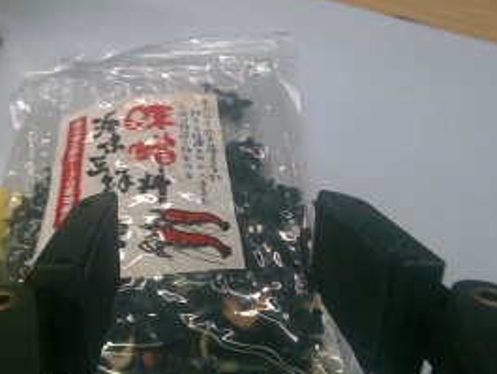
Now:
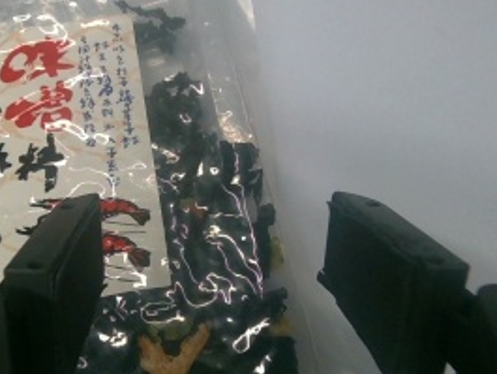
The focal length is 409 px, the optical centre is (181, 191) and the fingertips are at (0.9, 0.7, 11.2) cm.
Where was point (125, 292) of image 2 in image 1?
[216, 269]
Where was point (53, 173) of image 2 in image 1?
[164, 192]
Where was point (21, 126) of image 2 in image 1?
[140, 159]
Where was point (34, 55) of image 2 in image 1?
[148, 113]
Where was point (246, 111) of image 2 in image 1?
[294, 166]
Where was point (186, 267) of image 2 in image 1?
[254, 259]
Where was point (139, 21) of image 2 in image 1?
[219, 99]
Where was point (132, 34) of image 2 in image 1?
[216, 108]
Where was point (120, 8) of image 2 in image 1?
[204, 88]
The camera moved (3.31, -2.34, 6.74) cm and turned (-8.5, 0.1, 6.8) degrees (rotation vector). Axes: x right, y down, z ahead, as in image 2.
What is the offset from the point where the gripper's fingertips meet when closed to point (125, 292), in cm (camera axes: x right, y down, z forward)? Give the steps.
In image 1: (216, 269)
Lens distortion: small
Without the rotation = (216, 269) rotated by (8.5, -0.1, -6.8) degrees = (220, 203)
Shift in x = 220 - 125 = 95 px
Pixels from centre = 220 - 181 = 39 px
Depth = (focal length * move right - pixels from centre * move ahead) / shift = (409 * 3.31 - 39 * 6.74) / 95 = (1353.79 - 262.86) / 95 = 1090.93 / 95 = 11.5 cm
Right of the camera = (x - centre x) * depth / focal length = (125 - 181) * 11.5 / 409 = -1.6 cm
Down from the camera = (y - centre y) * depth / focal length = (292 - 191) * 11.5 / 409 = 2.8 cm
Offset = (right, down, depth) - fingertips = (-1.6, 2.8, 11.5) - (0.9, 0.7, 11.2) = (-2.5, 2.1, 0.3) cm
Between the fingers? no
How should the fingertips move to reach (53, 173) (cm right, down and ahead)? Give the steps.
In image 1: (164, 192)
Lens distortion: small
Without the rotation = (164, 192) rotated by (8.5, -0.1, -6.8) degrees = (160, 133)
Shift in x = 160 - 53 = 107 px
Pixels from centre = 160 - 181 = -21 px
Depth = (focal length * move right - pixels from centre * move ahead) / shift = (409 * 3.31 - (-21) * 6.74) / 107 = (1353.79 - (-141.54)) / 107 = 1495.33 / 107 = 14.0 cm
Right of the camera = (x - centre x) * depth / focal length = (53 - 181) * 14.0 / 409 = -4.4 cm
Down from the camera = (y - centre y) * depth / focal length = (173 - 191) * 14.0 / 409 = -0.6 cm
Offset = (right, down, depth) - fingertips = (-4.4, -0.6, 14.0) - (0.9, 0.7, 11.2) = (-5.3, -1.3, 2.8) cm
Between the fingers? no
